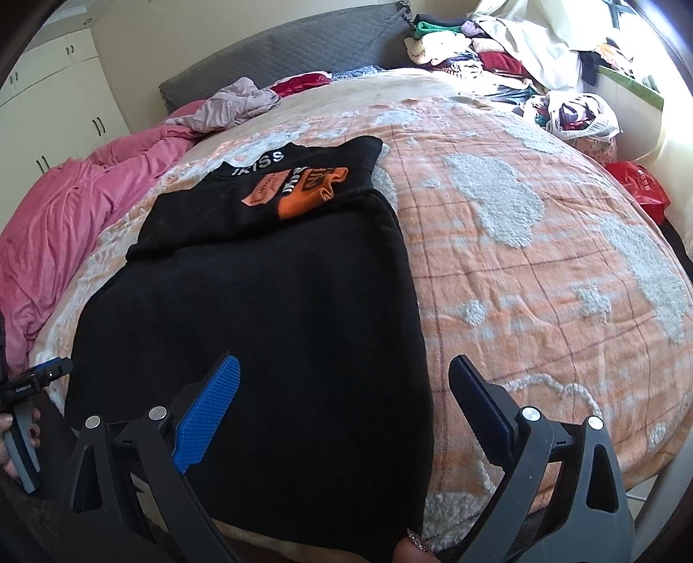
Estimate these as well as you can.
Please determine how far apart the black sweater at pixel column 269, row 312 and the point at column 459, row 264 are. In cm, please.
approx 13.4 cm
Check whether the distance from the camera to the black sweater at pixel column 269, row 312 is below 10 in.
Yes.
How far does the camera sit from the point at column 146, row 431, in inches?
About 2.0 in from the camera.
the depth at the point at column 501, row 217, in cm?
Depth: 18.9 cm.
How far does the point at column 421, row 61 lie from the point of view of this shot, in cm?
Close to 119.3 cm.
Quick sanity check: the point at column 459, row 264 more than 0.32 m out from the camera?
No.
